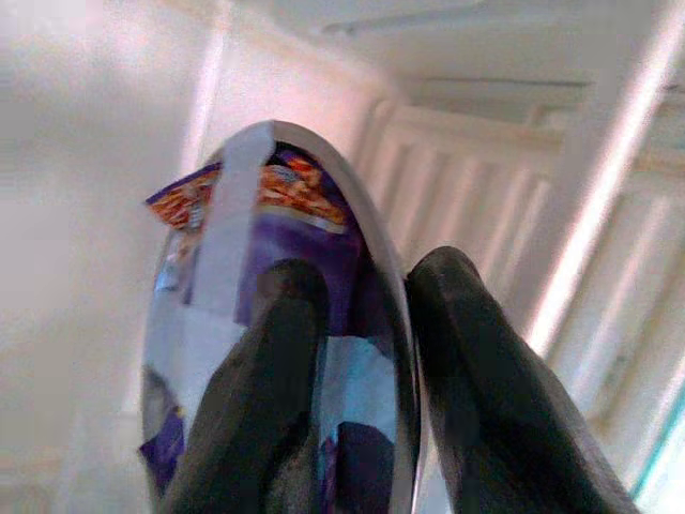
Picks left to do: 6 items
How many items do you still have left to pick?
I have 6 items left to pick.
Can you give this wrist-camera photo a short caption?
Gripper at a rounded, purple-patterned object
How far from the camera would you say the point at (x=420, y=484) is (meters)? Round it. Digits only.
0.09
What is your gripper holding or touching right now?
My dark gripper fingers are at the edge of a rounded object with a purple, orange and pale blue surface.
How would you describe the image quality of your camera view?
Blurry and grainy, with a bright, washed-out background
Does the camera see the point at (x=73, y=63) at a greater distance than the point at (x=284, y=129)?
yes
Which is the far one, the point at (x=234, y=314) or the point at (x=512, y=344)?
point at (x=234, y=314)
Would the point at (x=351, y=423) be farther from the viewpoint than the spot seen at (x=234, y=322)?
no
